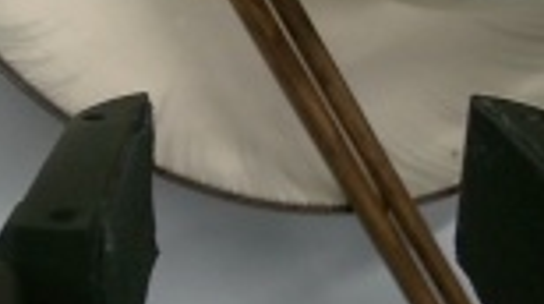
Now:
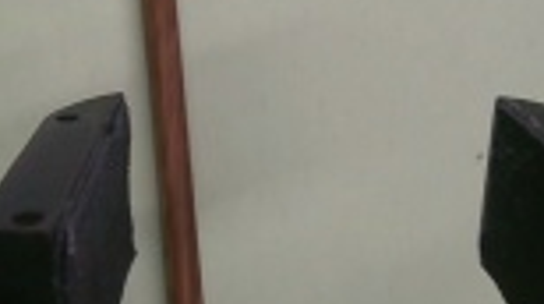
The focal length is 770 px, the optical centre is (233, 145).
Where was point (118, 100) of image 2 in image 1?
on the gripper
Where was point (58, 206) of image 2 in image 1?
on the gripper
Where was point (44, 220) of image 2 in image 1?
on the gripper
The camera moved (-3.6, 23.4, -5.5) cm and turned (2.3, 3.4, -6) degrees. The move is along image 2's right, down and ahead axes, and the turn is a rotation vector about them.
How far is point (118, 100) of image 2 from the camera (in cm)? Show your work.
In image 1: it moves with the camera, so can't triangulate
Depth ≈ 10.2 cm
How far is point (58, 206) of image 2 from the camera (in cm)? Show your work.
In image 1: it moves with the camera, so can't triangulate
Depth ≈ 7.5 cm
